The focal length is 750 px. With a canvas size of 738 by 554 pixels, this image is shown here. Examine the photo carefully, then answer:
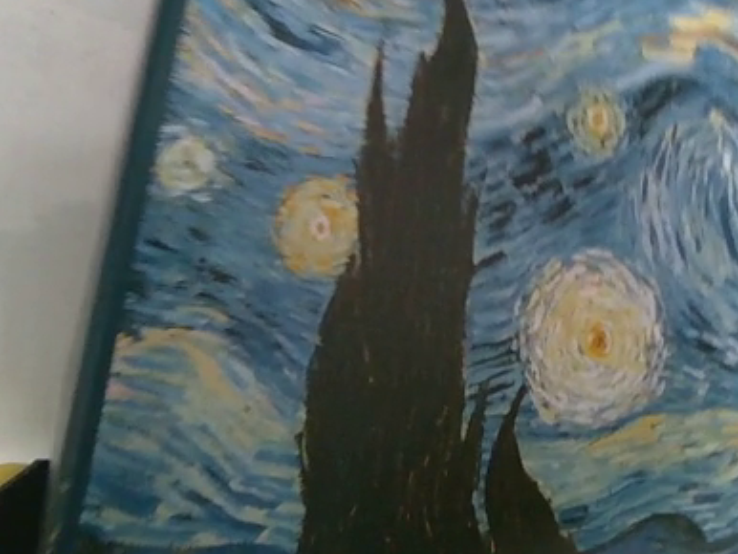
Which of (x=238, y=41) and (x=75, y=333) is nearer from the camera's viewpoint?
(x=238, y=41)

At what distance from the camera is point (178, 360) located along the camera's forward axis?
86 mm

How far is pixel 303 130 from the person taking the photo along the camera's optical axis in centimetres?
8.9

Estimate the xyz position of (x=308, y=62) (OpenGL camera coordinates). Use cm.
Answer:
(-0.7, 2.6, -8.9)

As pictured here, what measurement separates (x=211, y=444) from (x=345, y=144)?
3.8 cm

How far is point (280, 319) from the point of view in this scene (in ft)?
0.291

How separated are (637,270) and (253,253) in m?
0.054

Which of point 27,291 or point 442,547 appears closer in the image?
point 442,547

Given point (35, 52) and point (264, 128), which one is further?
point (35, 52)

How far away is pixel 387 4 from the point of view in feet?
0.299

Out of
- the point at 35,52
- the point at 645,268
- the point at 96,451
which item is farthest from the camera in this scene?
the point at 35,52

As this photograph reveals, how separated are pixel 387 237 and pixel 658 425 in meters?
0.050

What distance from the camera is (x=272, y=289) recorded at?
0.290ft

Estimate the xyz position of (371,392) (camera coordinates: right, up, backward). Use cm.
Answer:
(0.0, -1.4, -9.2)

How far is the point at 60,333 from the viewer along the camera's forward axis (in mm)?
146

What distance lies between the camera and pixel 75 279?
14.7cm

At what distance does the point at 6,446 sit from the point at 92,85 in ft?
0.227

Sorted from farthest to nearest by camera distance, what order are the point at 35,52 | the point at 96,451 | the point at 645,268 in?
the point at 35,52 > the point at 645,268 > the point at 96,451

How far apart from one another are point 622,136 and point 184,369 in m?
0.066

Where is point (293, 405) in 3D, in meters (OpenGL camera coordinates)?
(-0.009, -0.015, -0.090)

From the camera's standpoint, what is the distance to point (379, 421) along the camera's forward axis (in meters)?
0.093

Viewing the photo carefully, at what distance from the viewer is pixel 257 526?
8.9cm

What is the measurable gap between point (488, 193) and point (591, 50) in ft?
0.086
